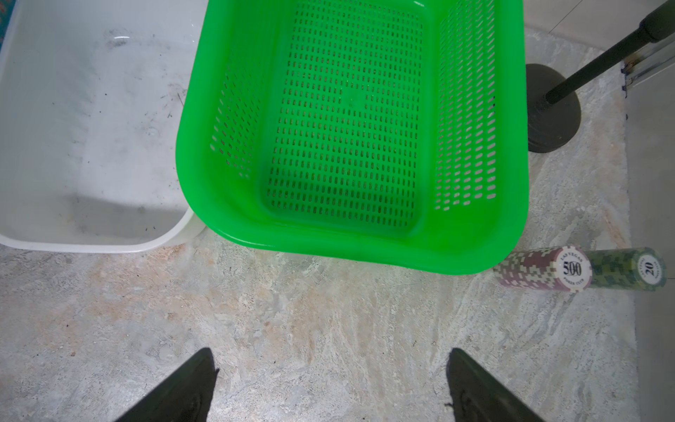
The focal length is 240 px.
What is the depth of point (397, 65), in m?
0.30
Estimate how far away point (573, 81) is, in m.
0.27
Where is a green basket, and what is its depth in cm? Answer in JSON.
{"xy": [347, 127], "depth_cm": 28.2}
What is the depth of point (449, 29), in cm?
28.6
